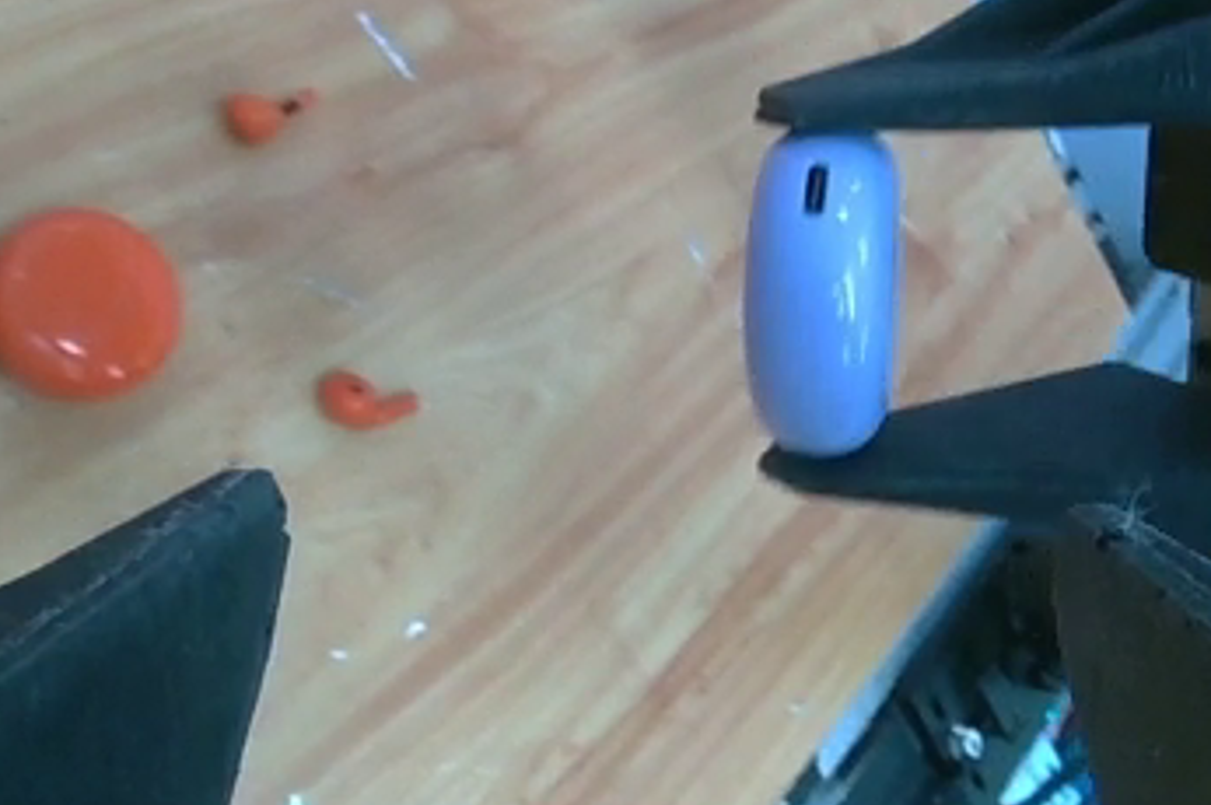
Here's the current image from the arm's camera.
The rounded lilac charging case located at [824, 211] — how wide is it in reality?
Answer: 21 millimeters
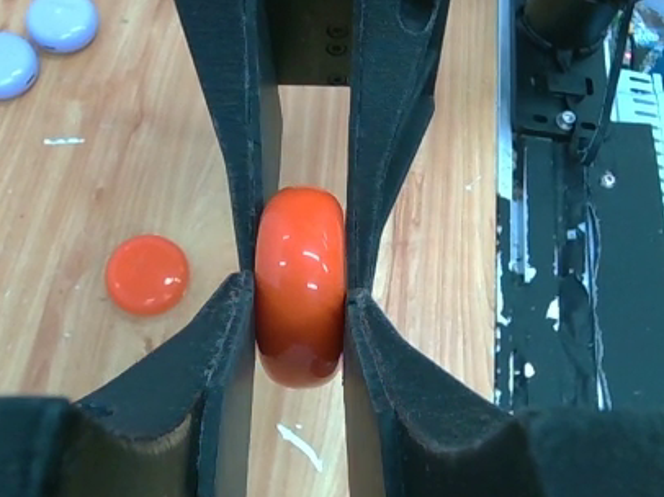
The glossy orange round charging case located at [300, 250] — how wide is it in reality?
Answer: 19 millimeters
